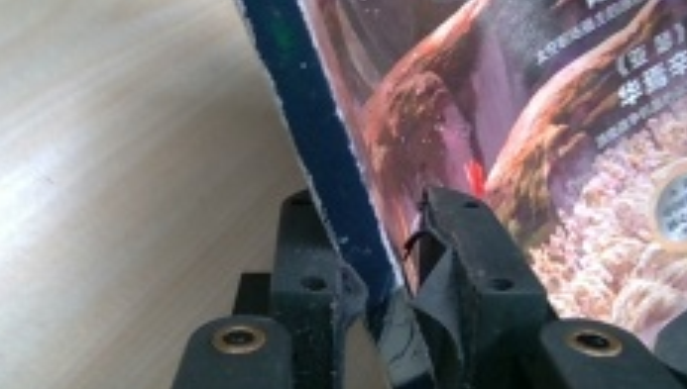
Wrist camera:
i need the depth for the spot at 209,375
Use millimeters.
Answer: around 66 mm
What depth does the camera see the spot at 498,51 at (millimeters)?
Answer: around 176 mm
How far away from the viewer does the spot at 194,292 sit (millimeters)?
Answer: around 195 mm
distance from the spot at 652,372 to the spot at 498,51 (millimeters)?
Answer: around 123 mm
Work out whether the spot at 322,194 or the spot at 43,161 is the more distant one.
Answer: the spot at 43,161
